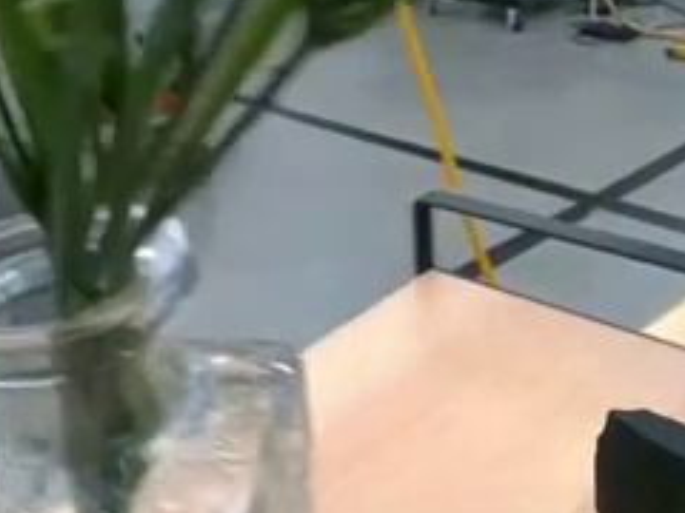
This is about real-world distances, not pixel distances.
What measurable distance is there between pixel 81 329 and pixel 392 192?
256.5cm

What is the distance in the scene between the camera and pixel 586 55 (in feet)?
11.400

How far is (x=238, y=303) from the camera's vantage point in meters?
2.210

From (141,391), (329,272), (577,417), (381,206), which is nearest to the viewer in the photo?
(141,391)

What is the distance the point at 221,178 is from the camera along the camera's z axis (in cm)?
288.2

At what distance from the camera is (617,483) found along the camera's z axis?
0.347 ft

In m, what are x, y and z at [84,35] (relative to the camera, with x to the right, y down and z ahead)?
(-0.029, -0.025, 0.101)

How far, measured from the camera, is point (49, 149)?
11.1 centimetres

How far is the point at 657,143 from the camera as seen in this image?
276.1 cm

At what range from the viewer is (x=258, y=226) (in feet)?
8.445

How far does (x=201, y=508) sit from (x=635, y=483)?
0.223 feet

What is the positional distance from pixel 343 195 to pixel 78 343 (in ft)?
8.436

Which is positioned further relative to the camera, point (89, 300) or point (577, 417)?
point (577, 417)

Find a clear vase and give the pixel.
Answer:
(104, 480)

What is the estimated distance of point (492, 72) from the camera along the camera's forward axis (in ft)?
11.215

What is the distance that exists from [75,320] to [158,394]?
0.067 feet

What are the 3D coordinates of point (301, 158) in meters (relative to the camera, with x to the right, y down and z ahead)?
(-0.144, -0.311, 2.952)

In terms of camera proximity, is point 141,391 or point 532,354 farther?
point 532,354
